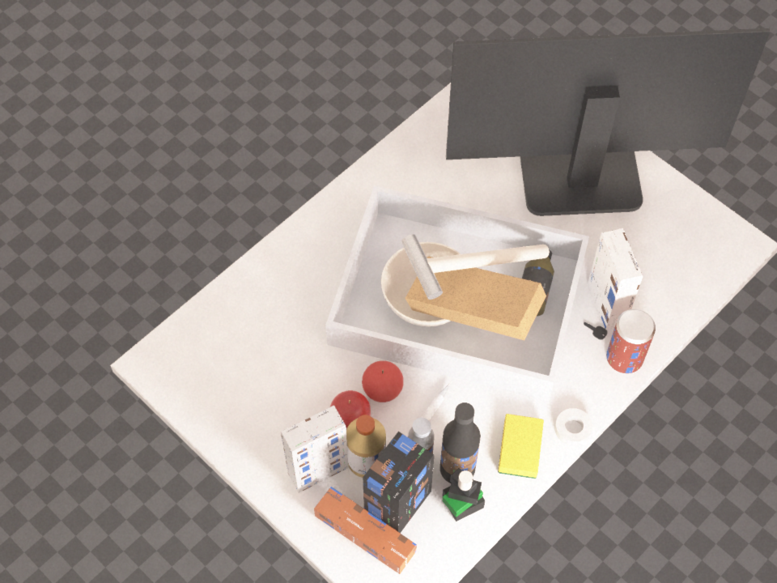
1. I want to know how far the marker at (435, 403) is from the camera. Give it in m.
Looks like 2.22 m.
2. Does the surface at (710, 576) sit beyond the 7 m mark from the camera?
No
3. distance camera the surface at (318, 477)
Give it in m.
2.14 m, roughly.
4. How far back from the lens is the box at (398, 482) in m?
It's roughly 1.99 m from the lens.
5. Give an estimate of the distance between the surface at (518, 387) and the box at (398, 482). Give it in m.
Somewhere around 0.34 m.
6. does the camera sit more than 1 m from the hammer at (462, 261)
Yes
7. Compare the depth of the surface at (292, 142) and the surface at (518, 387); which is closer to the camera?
It looks like the surface at (518, 387) is nearer.
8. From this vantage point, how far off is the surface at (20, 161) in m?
3.55 m, roughly.
